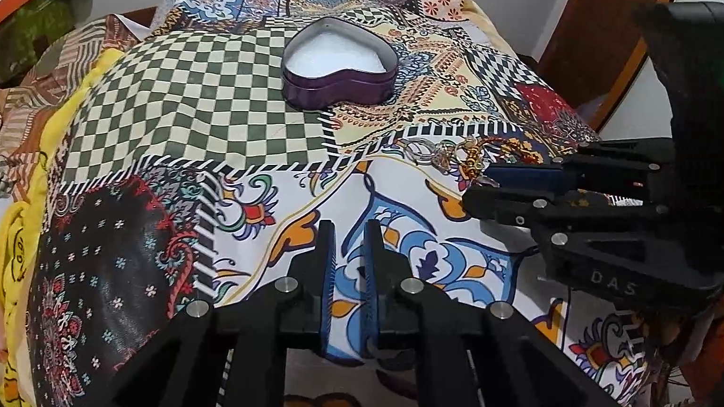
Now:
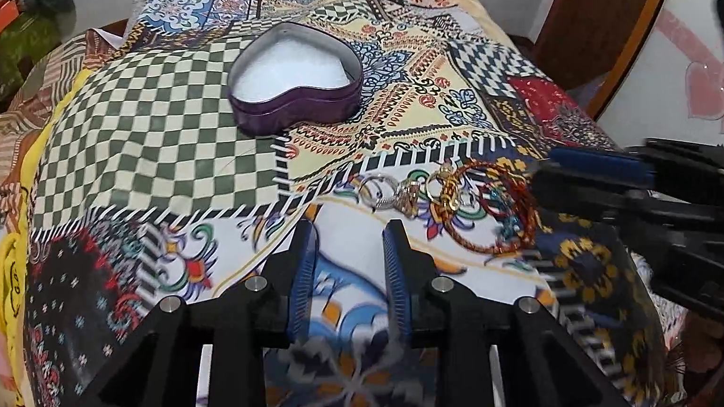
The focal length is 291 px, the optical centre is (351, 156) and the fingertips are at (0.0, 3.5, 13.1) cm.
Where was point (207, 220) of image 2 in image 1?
[264, 172]
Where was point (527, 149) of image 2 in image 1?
[532, 135]
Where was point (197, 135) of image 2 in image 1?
[248, 105]
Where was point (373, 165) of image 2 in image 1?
[413, 133]
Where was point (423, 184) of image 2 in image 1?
[453, 150]
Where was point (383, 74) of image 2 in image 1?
[411, 70]
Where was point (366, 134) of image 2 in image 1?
[404, 111]
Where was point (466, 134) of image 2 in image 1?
[483, 117]
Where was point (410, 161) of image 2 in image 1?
[441, 133]
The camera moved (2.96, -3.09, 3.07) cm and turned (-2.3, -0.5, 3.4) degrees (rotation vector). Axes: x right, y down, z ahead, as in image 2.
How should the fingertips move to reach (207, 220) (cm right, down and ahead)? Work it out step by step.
Match in image 1: (264, 172)
Lens distortion: too large to triangulate
Estimated depth ≈ 15.1 cm
Right of the camera ≈ -8.4 cm
Down from the camera ≈ 3.7 cm
Offset = (right, down, depth) - fingertips = (-8.4, 3.7, 15.1) - (0.0, 3.5, 13.1) = (-8.4, 0.2, 2.0) cm
Between the fingers? no
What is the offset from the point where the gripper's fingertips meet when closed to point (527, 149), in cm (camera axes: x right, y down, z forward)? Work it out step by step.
Match in image 1: (532, 135)
Lens distortion: too large to triangulate
Estimated depth ≈ 18.2 cm
Right of the camera ≈ 12.6 cm
Down from the camera ≈ -0.5 cm
Offset = (right, down, depth) - fingertips = (12.6, -0.5, 18.2) - (0.0, 3.5, 13.1) = (12.6, -4.0, 5.1) cm
Between the fingers? no
